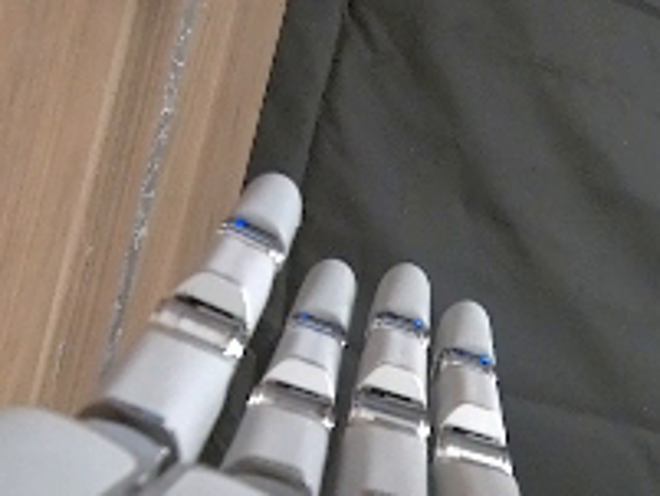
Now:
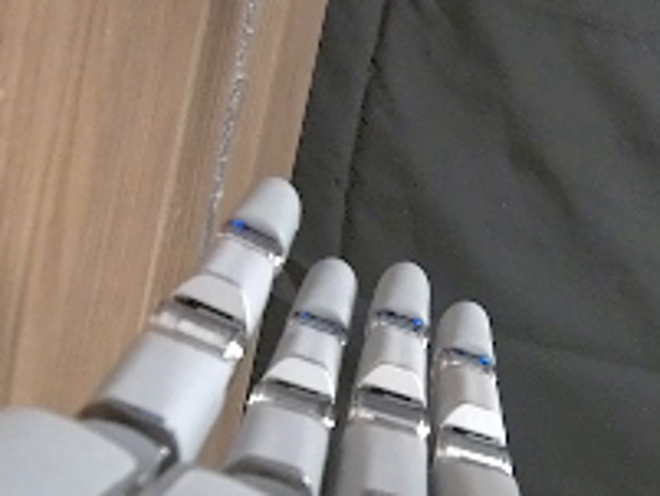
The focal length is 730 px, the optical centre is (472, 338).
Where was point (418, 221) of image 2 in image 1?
[367, 261]
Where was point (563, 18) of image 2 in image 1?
[518, 62]
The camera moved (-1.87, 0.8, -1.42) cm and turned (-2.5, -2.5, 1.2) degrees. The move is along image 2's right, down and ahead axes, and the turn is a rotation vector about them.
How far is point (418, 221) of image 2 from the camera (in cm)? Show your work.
Match in image 1: (367, 261)
Lens distortion: small, but non-square pixels can throw off triangulation
Depth ≈ 70.3 cm
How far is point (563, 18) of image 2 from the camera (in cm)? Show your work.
Match in image 1: (518, 62)
Lens distortion: small, but non-square pixels can throw off triangulation
Depth ≈ 71.5 cm
